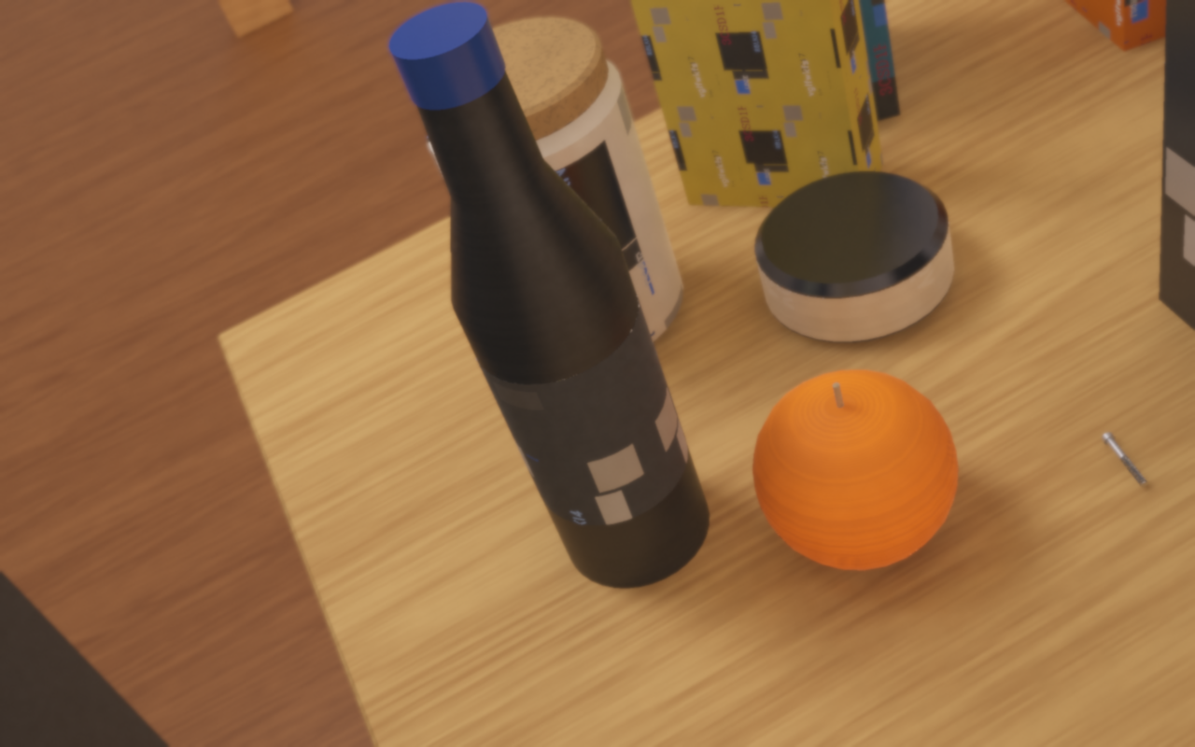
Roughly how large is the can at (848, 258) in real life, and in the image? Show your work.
Real size ≈ 8.2 cm
Edge pixels: (761, 280), (949, 233)
Apparent size = √((949 - 761)² + (280 - 233)²) = 194 px
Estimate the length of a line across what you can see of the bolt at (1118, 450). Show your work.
Real size ≈ 2.5 cm
Edge pixels: (1104, 433), (1146, 483)
Apparent size = √((1146 - 1104)² + (483 - 433)²) = 65 px
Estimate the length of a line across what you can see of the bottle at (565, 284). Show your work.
Real size ≈ 5.7 cm
Edge pixels: (464, 332), (623, 258)
Apparent size = √((623 - 464)² + (332 - 258)²) = 175 px
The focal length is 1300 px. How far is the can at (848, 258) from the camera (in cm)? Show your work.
Depth = focal length × real size / apparent size = 1300 × 8.2 / 194 = 54.9 cm
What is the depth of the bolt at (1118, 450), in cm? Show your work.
Depth = focal length × real size / apparent size = 1300 × 2.5 / 65 = 50.0 cm
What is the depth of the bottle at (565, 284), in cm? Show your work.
Depth = focal length × real size / apparent size = 1300 × 5.7 / 175 = 42.3 cm
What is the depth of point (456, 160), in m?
0.387
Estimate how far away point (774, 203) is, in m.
0.647
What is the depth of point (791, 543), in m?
0.465
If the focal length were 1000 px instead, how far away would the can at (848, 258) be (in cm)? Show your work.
Depth = focal length × real size / apparent size = 1000 × 8.2 / 194 = 42.3 cm
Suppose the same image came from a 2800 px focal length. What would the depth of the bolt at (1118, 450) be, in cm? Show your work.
Depth = focal length × real size / apparent size = 2800 × 2.5 / 65 = 107.7 cm
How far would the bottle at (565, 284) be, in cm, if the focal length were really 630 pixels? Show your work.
Depth = focal length × real size / apparent size = 630 × 5.7 / 175 = 20.5 cm
